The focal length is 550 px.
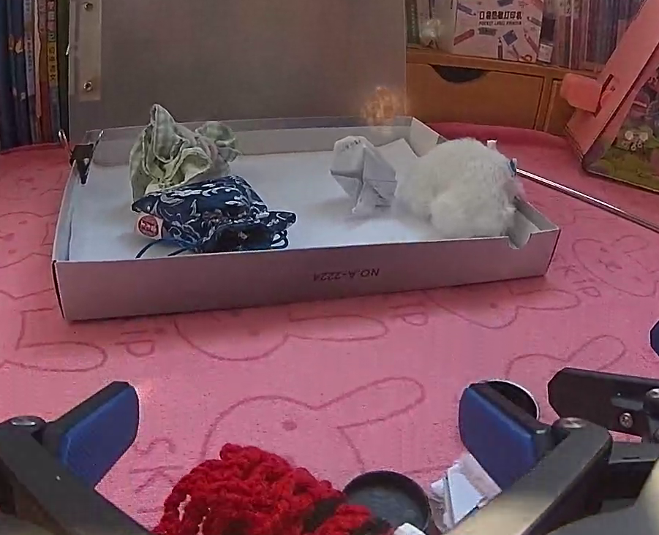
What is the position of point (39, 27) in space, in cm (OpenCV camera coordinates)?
(-26.0, -21.9, 41.1)

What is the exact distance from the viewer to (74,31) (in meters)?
0.41

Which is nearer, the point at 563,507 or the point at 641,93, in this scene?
the point at 563,507

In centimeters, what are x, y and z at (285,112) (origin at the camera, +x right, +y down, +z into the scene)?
(-4.0, -14.4, 49.2)

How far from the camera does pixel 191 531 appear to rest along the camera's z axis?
0.14 metres

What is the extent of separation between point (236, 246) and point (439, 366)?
5.03 inches

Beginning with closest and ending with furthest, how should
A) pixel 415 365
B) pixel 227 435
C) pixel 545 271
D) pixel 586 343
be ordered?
pixel 227 435, pixel 415 365, pixel 586 343, pixel 545 271

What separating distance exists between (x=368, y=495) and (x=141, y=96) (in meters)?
0.39

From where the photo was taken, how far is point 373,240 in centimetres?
36.0

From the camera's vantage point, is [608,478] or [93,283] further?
[93,283]

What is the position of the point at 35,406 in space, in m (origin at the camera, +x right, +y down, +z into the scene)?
(-0.127, 0.061, 0.208)

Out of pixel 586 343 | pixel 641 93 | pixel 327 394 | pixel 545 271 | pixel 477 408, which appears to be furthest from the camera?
pixel 641 93

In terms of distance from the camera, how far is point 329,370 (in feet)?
0.82

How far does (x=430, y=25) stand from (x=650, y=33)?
0.830 ft

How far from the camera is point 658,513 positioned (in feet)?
0.20

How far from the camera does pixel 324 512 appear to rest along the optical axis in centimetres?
14.2

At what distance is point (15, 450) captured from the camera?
79 mm

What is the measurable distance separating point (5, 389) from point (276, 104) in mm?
358

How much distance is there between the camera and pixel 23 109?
43.7 cm

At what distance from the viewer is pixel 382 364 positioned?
0.845 feet

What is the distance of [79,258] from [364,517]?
234mm

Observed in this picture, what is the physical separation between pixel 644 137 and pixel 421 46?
27.2 centimetres

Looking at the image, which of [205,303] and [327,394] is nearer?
[327,394]
